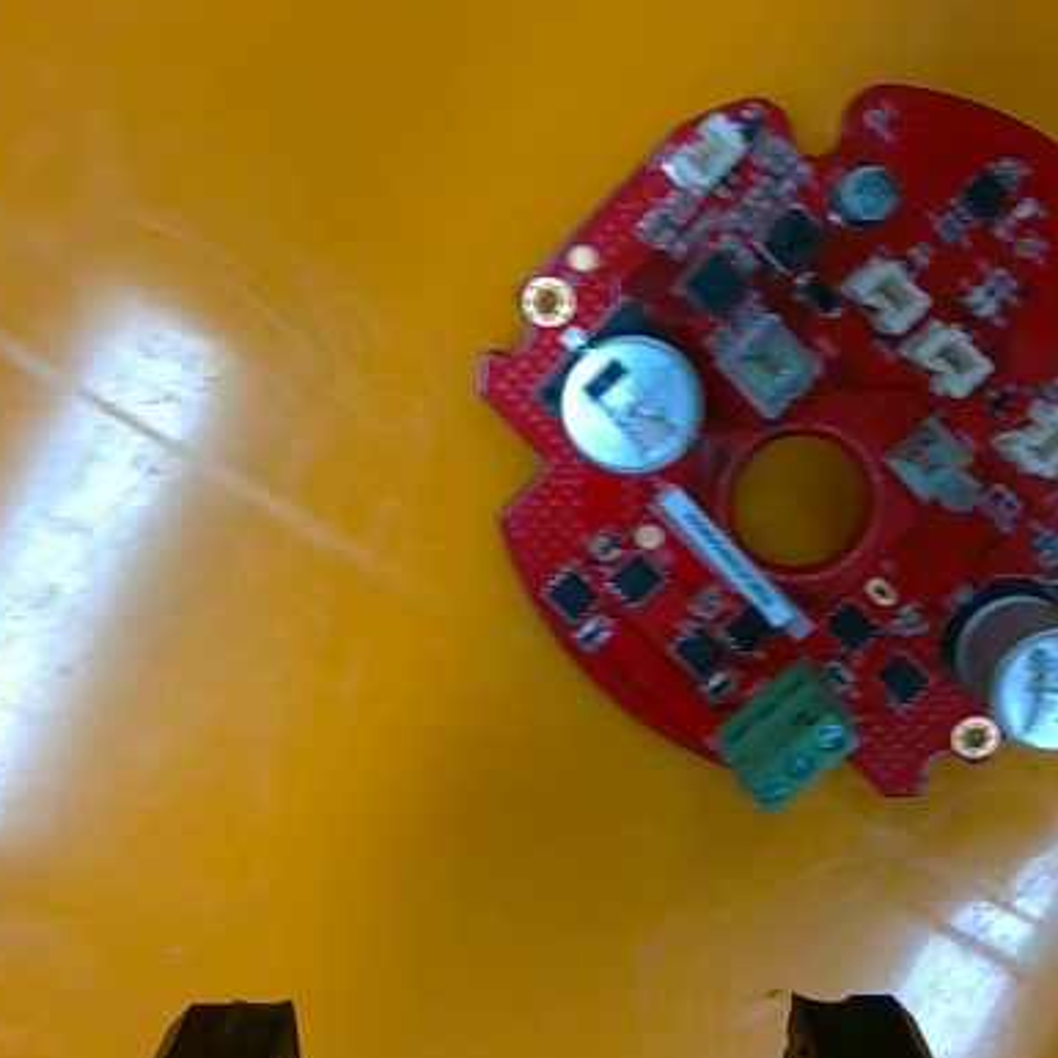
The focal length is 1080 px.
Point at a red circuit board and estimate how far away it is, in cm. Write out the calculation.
Location: (1018, 284)
Endpoints: (635, 171), (979, 589)
Size in the image = sqrt((979 - 635)^2 + (589 - 171)^2) = 541 px
Physical size ≈ 7.1 cm
Depth = focal length * physical size / size in the image = 1080 * 7.1 / 541 = 14.2 cm
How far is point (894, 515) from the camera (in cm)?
14.3
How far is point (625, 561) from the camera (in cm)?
14.6
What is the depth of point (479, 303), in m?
0.145
